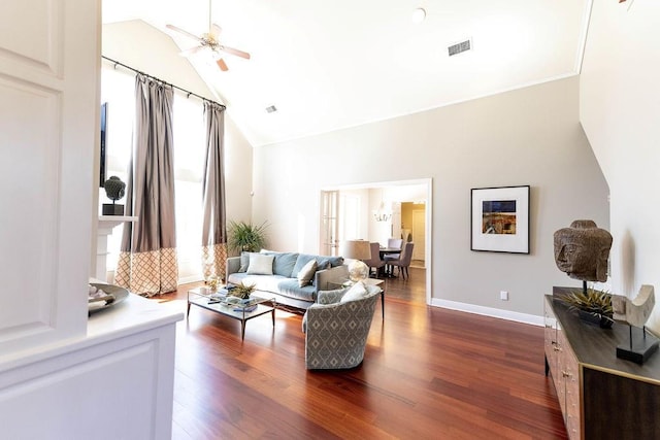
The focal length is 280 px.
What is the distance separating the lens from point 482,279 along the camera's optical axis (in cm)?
425

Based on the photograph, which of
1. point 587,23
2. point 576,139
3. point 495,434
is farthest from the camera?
point 576,139

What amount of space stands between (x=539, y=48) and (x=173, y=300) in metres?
6.49

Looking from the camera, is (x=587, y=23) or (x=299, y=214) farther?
(x=299, y=214)

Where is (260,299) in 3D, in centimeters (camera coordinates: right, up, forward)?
(-93, -106, 375)

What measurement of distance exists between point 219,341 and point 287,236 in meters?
3.60

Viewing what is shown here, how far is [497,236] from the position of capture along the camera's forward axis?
4.11m

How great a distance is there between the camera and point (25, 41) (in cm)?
79

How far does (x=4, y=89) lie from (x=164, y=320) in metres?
0.85

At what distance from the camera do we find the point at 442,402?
2.18m

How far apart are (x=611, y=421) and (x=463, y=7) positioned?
3.98 m

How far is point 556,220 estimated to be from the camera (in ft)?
12.3

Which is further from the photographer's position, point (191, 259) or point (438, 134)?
point (191, 259)

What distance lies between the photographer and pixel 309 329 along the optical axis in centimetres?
258

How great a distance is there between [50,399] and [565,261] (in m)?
2.76

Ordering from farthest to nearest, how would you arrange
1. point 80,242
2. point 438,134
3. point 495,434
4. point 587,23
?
point 438,134 → point 587,23 → point 495,434 → point 80,242

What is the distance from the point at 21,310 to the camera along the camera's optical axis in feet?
2.61

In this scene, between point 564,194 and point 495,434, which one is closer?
point 495,434

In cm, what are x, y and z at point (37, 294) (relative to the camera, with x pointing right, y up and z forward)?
(-86, -22, 83)

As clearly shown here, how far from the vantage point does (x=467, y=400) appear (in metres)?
2.20

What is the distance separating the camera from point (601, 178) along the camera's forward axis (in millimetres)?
3479

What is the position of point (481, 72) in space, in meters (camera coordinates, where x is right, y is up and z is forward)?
(2.16, 2.11, 4.01)

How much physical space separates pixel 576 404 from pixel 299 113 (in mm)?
5785
